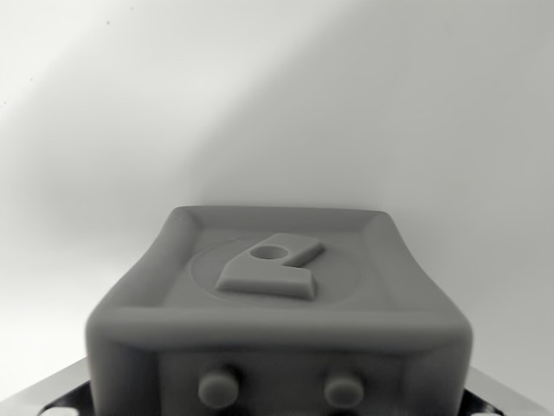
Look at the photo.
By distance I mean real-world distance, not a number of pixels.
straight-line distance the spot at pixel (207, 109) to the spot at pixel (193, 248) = 34 mm
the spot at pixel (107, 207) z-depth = 112 mm
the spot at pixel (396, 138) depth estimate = 107 mm
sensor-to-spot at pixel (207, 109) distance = 105 mm
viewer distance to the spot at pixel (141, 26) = 100 mm
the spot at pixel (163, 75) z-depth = 103 mm
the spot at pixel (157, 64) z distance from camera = 102 mm
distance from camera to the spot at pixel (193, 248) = 97 mm
